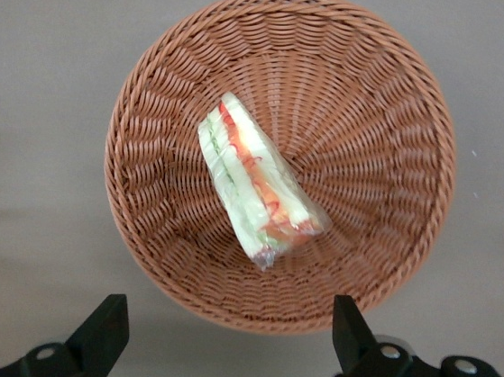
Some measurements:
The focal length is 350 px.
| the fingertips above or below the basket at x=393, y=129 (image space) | below |
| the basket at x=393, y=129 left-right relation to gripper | right |
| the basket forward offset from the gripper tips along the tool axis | 170 millimetres |
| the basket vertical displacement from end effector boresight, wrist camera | up by 79 millimetres |
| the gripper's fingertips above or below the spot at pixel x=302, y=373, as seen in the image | above |
